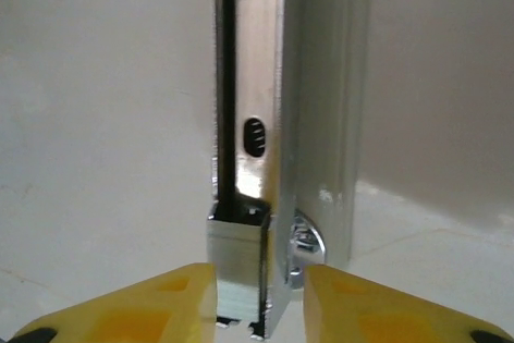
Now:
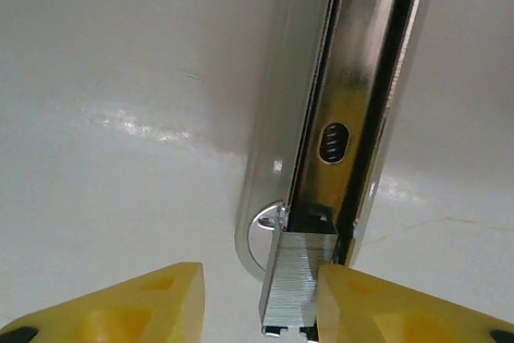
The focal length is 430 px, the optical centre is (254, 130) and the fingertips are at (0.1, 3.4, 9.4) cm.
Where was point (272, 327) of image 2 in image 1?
[223, 318]
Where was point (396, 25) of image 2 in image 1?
[285, 23]
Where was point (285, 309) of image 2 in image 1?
[236, 302]
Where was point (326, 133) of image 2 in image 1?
[248, 128]
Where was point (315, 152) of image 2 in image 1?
[240, 147]
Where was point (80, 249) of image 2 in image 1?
[125, 249]
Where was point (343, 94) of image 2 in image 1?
[253, 91]
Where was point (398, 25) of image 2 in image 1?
[285, 22]
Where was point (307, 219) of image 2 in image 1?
[243, 212]
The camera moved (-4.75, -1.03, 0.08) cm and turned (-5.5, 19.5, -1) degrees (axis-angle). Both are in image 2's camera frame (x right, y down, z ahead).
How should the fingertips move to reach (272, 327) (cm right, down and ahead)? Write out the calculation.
Same point in image 1: (223, 318)
Lens distortion: small
Corrected for the turn = (223, 318) rotated by (5.5, -19.5, 1) degrees = (67, 282)
Shift in x = 67 - 272 = -205 px
Pixels from centre = 67 - 254 = -187 px
Depth = (focal length * move right - pixels from centre * move ahead) / shift = (430 * (-4.75) - (-187) * 0.08) / (-205) = (-2042.5 - (-14.96)) / (-205) = -2027.54 / (-205) = 9.9 cm
Right of the camera = (x - centre x) * depth / focal length = (272 - 254) * 9.9 / 430 = 0.4 cm
Down from the camera = (y - centre y) * depth / focal length = (327 - 130) * 9.9 / 430 = 4.5 cm
From the fingertips = (right, down, depth) - fingertips = (0.4, 4.5, 9.9) - (0.1, 3.4, 9.4) = (0.3, 1.1, 0.5) cm
Between the fingers? maybe
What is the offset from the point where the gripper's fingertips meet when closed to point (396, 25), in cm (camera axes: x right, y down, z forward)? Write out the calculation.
Same point in image 1: (285, 23)
Lens distortion: small
Corrected for the turn = (285, 23) rotated by (5.5, -19.5, 1) degrees = (137, -28)
Shift in x = 137 - 396 = -259 px
Pixels from centre = 137 - 254 = -117 px
Depth = (focal length * move right - pixels from centre * move ahead) / shift = (430 * (-4.75) - (-117) * 0.08) / (-259) = (-2042.5 - (-9.36)) / (-259) = -2033.14 / (-259) = 7.8 cm
Right of the camera = (x - centre x) * depth / focal length = (396 - 254) * 7.8 / 430 = 2.6 cm
Down from the camera = (y - centre y) * depth / focal length = (25 - 130) * 7.8 / 430 = -1.9 cm
From the fingertips = (right, down, depth) - fingertips = (2.6, -1.9, 7.8) - (0.1, 3.4, 9.4) = (2.5, -5.3, -1.6) cm
Between the fingers? no
